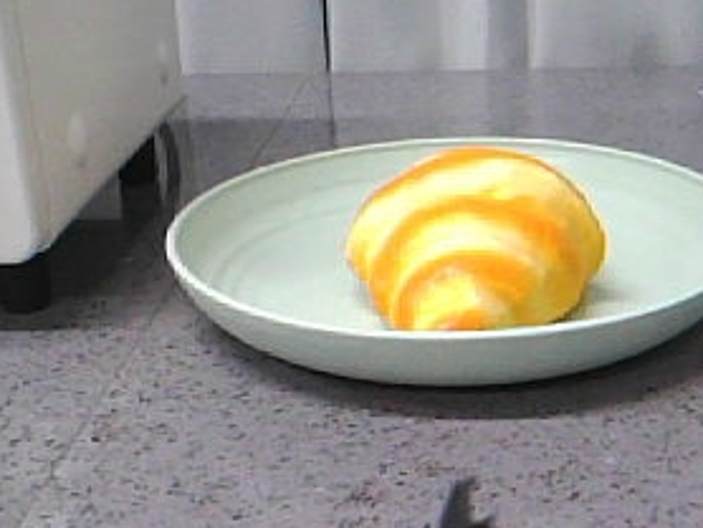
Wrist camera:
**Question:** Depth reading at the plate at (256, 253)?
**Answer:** 45.5 centimetres

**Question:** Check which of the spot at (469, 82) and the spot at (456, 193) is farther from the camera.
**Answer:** the spot at (469, 82)

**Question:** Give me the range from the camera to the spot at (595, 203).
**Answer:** 47.9 centimetres

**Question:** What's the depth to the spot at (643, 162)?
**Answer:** 47.3 centimetres

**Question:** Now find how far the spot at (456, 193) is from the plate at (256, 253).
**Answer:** 9.9 centimetres

